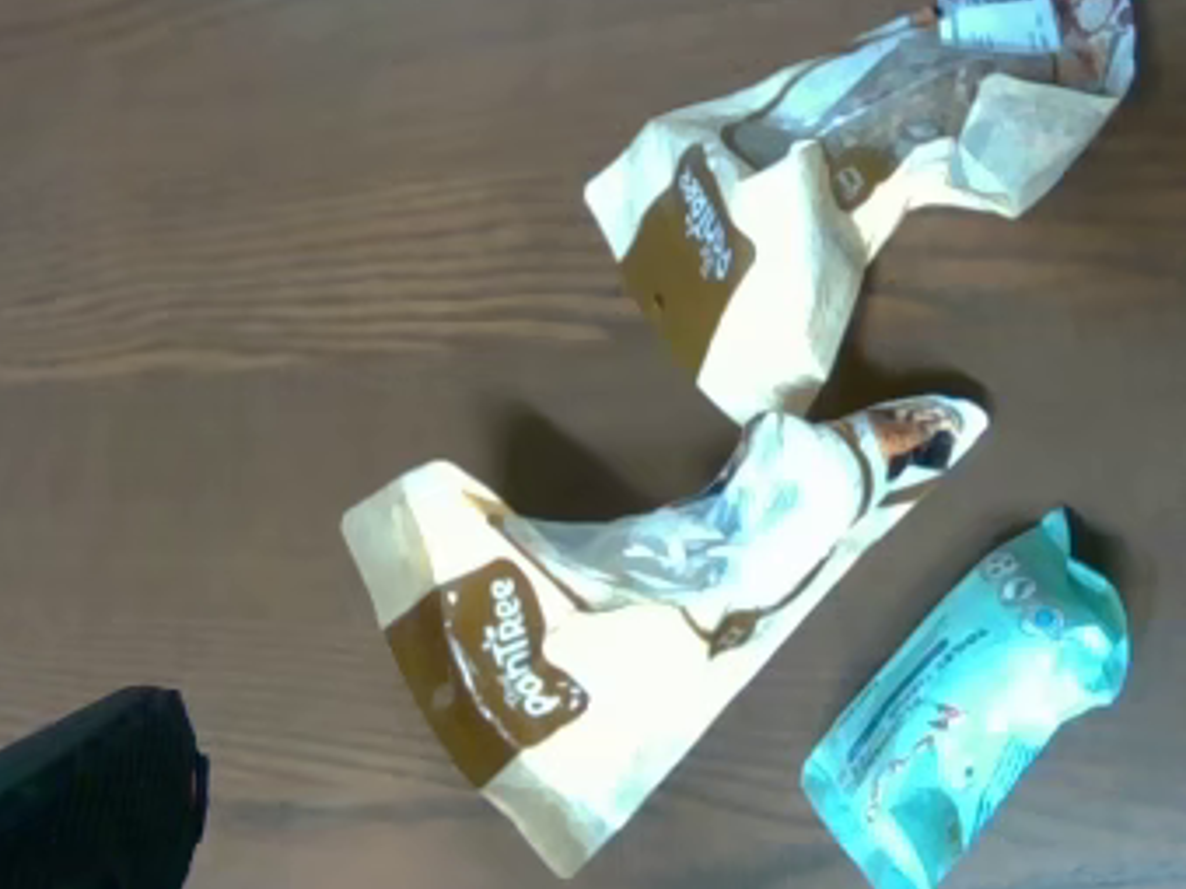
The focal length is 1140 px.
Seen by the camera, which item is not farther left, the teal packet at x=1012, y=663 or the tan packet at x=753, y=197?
the teal packet
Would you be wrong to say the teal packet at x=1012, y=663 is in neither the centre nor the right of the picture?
yes
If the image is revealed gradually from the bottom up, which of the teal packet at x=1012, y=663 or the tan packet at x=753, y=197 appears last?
the tan packet
